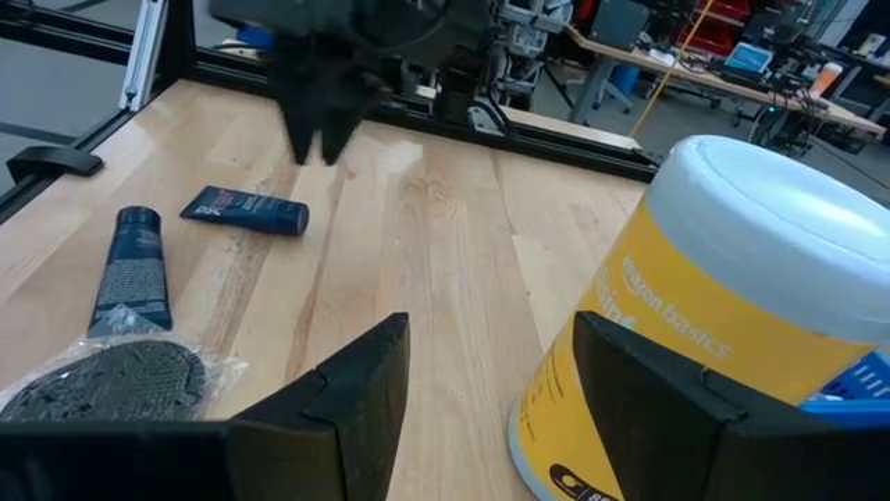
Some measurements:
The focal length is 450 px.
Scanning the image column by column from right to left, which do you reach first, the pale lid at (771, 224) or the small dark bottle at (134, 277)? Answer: the pale lid
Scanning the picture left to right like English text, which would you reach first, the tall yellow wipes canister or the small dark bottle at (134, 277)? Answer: the small dark bottle
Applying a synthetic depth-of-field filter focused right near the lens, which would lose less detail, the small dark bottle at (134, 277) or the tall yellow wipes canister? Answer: the tall yellow wipes canister
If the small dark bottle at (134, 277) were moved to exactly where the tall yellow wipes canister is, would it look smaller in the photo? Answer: no
